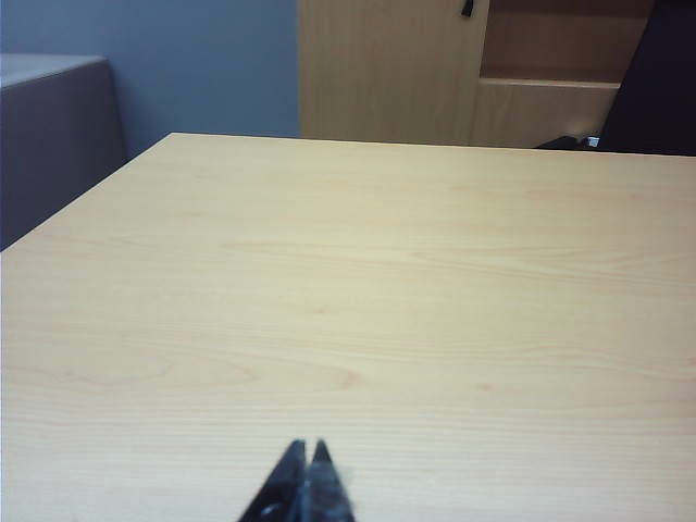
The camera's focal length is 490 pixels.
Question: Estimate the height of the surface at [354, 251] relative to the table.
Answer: 0.0 cm

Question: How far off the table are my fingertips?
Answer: 15.9 cm

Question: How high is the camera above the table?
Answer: 23.8 cm

